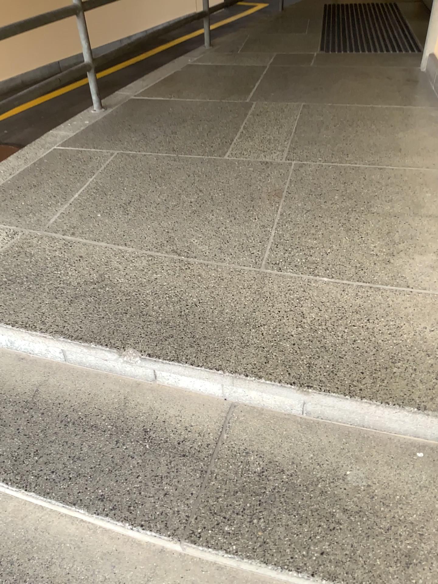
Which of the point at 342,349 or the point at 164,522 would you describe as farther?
the point at 342,349

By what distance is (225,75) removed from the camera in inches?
116

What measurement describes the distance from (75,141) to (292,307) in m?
1.47

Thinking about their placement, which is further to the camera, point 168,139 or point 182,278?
point 168,139

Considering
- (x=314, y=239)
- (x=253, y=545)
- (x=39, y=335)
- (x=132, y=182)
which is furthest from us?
(x=132, y=182)

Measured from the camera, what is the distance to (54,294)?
1363mm

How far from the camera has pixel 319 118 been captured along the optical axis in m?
2.31

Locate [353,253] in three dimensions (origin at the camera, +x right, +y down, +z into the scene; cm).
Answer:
(40, -10, 144)

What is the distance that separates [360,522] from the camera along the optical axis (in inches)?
38.0

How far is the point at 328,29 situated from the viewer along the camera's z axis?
3775 millimetres

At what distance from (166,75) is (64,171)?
1.43m

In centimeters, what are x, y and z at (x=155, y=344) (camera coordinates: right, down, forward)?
(-15, 14, 119)

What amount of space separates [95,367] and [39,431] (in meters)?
0.22

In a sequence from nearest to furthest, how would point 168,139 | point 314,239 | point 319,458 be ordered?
point 319,458 < point 314,239 < point 168,139

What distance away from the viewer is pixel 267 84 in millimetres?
2777

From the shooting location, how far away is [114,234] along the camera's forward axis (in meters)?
1.59

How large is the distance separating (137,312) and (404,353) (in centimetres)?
67

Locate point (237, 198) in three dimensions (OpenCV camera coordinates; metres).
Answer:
(0.07, -0.31, 1.73)

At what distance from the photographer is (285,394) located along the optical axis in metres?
1.12

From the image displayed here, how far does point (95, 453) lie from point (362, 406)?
2.02 feet

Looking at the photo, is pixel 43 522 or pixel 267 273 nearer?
pixel 43 522

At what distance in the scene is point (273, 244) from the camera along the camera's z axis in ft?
4.91

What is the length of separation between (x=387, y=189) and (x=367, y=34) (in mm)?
2491
